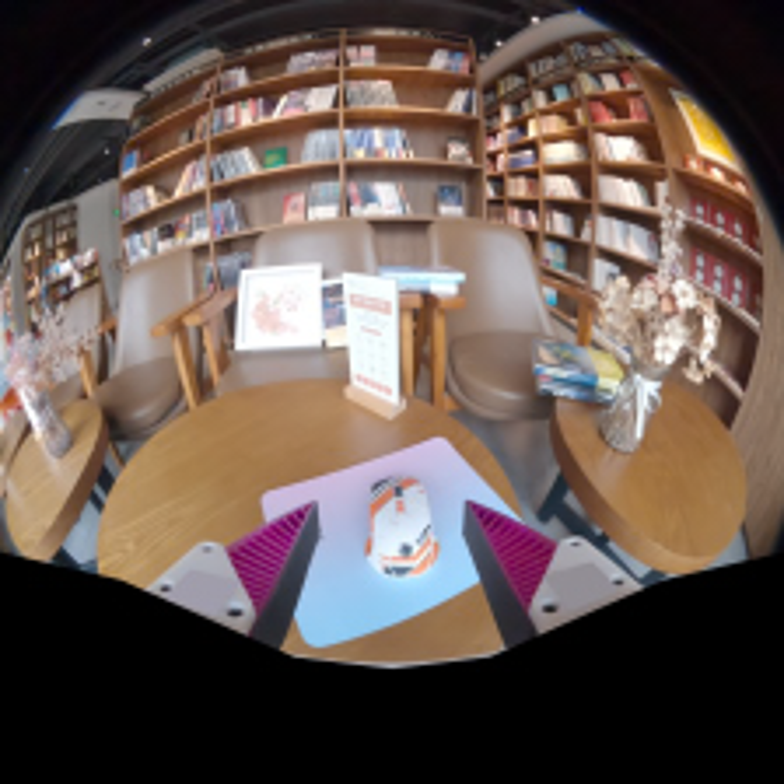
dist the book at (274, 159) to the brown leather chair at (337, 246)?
49.6 inches.
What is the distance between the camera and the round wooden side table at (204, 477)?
14.1 inches.
